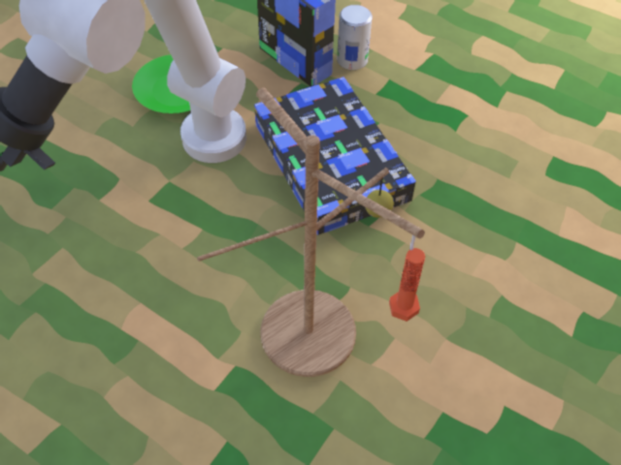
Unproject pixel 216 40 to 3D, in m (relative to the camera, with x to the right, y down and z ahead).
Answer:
(-0.204, -0.421, 1.625)

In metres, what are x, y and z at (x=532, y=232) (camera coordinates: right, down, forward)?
(0.397, -0.001, 1.334)

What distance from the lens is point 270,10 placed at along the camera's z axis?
1.49 metres

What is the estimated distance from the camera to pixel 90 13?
799 millimetres

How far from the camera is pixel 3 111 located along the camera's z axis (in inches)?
35.20

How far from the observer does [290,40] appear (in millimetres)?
1499

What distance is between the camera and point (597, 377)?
117.1 centimetres

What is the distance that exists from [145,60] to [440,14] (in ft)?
2.19

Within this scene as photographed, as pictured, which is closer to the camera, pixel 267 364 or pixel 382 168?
pixel 267 364

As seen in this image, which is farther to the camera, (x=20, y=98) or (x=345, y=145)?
(x=345, y=145)

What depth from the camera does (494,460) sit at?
1091 millimetres

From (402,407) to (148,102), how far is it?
0.79m

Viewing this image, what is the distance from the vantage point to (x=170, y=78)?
1.31 meters

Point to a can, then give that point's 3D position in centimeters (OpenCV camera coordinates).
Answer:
[353, 37], at (8.7, -39.4, 149.9)

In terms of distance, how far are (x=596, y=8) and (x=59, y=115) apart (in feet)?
3.97

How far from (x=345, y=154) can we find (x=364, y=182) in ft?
0.24

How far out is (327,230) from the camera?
1323 millimetres

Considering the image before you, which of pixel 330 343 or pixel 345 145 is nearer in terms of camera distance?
pixel 330 343
